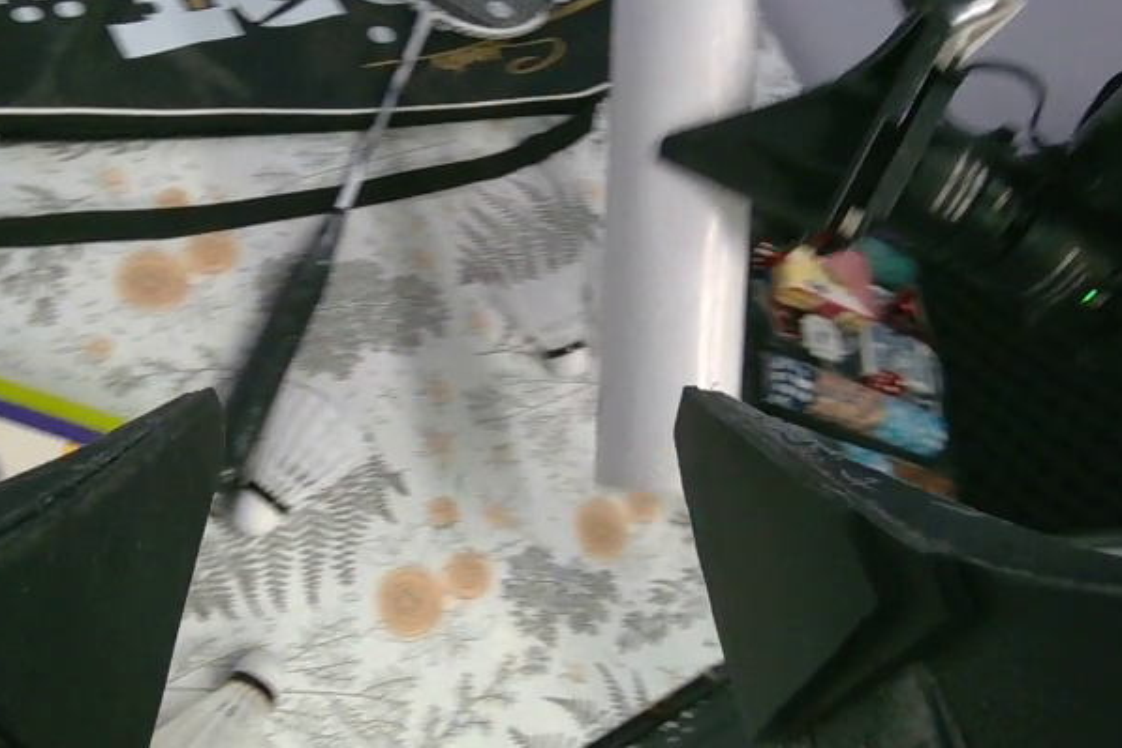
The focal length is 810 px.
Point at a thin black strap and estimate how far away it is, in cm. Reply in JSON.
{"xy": [94, 226], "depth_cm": 46.1}
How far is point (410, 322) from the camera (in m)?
0.537
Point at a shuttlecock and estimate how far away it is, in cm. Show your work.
Position in the image: (309, 448)
Opposite edges: (272, 529), (333, 406)
Size in pixels = sqrt((333 - 272)^2 + (529 - 406)^2) = 137 px
True size ≈ 7.3 cm
Distance = focal length * true size / size in pixels = 810 * 7.3 / 137 = 43.2 cm
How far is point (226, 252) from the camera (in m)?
0.498
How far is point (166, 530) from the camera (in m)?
0.120
